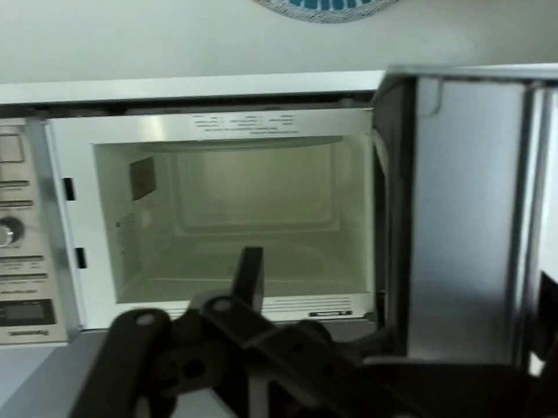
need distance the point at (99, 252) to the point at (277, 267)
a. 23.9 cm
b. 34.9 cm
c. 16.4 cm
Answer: a
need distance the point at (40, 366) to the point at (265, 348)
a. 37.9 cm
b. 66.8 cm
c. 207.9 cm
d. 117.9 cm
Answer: b
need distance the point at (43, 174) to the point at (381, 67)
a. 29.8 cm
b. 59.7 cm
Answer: b
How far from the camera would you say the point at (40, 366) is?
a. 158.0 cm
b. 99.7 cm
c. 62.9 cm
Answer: c
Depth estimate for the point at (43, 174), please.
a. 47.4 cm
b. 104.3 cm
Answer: a
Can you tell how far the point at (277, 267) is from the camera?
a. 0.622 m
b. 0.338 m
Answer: a
